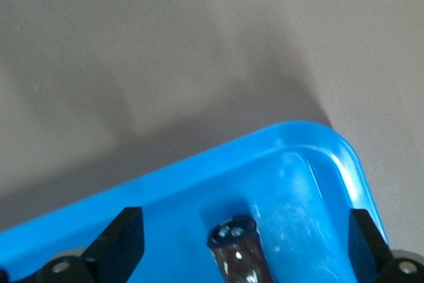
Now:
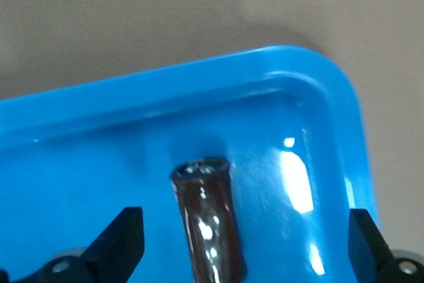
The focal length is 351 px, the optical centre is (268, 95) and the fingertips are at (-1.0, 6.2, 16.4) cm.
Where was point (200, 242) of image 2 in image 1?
out of view
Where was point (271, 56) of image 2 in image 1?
[276, 133]
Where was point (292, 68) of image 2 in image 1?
[297, 140]
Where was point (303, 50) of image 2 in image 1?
[303, 122]
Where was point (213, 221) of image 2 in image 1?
[250, 277]
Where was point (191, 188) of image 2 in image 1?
[227, 253]
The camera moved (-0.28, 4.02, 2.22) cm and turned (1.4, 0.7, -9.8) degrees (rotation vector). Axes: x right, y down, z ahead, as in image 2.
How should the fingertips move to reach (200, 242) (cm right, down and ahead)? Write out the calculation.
Same point in image 1: out of view, so can't triangulate
Depth by eye ≈ 16.4 cm
Right of the camera = (x − centre x) × depth ÷ focal length = (200 − 268) × 16.4 ÷ 351 = -3.2 cm
Down from the camera = (y − centre y) × depth ÷ focal length = (242 − 95) × 16.4 ÷ 351 = 6.9 cm
Offset = (right, down, depth) − fingertips = (-3.2, 6.9, 16.4) − (-1.0, 6.2, 16.4) = (-2.2, 0.7, 0.0) cm
Would the fingertips close on that exact spot? maybe
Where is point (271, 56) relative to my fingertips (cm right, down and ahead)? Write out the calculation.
Same point in image 1: (276, 133)
Lens distortion: small
With the camera's turn undone = (276, 133) rotated by (-1.4, -0.7, 9.8) degrees = (264, 142)
Parallax in y = 142 − 56 = 86 px
Pixels from centre = 142 − 95 = 47 px
Depth = (focal length × move down − pixels from centre × move ahead) ÷ parallax = (351 × 4.02 − 47 × 2.22) ÷ 86 = (1411.02 − 104.34) ÷ 86 = 1306.68 ÷ 86 = 15.2 cm
Right of the camera = (x − centre x) × depth ÷ focal length = (271 − 268) × 15.2 ÷ 351 = 0.1 cm
Down from the camera = (y − centre y) × depth ÷ focal length = (56 − 95) × 15.2 ÷ 351 = -1.7 cm
Offset = (right, down, depth) − fingertips = (0.1, -1.7, 15.2) − (-1.0, 6.2, 16.4) = (1.1, -7.9, -1.2) cm
Would the fingertips close on that exact spot? no
